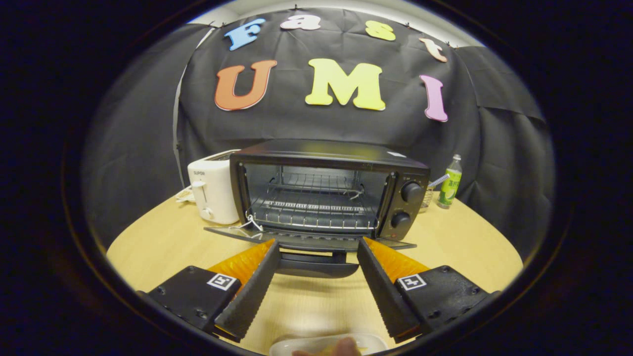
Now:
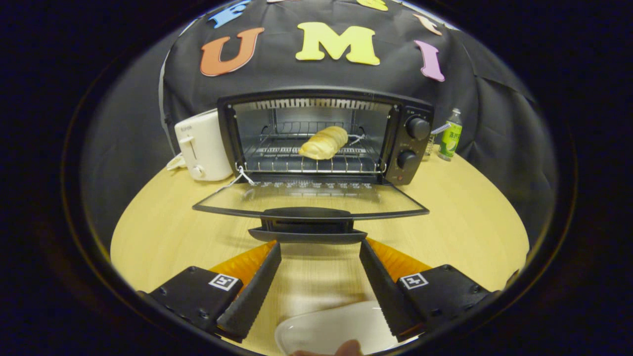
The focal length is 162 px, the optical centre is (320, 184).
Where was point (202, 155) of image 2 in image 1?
[212, 198]
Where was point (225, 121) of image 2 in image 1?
[236, 176]
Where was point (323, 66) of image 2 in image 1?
[330, 112]
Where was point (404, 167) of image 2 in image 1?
[397, 227]
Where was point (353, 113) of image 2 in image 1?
[356, 170]
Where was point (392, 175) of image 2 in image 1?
[386, 234]
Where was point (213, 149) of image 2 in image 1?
[223, 196]
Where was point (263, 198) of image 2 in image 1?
hidden
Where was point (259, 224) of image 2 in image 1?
hidden
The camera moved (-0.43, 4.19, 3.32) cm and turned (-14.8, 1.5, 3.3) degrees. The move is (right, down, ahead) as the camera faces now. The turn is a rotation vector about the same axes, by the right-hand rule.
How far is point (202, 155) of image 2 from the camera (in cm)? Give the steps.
Match in image 1: (212, 198)
Lens distortion: too large to triangulate
Depth by eye: about 24.9 cm
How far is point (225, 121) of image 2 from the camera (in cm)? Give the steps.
Match in image 1: (236, 176)
Lens distortion: too large to triangulate
Depth by eye: about 19.3 cm
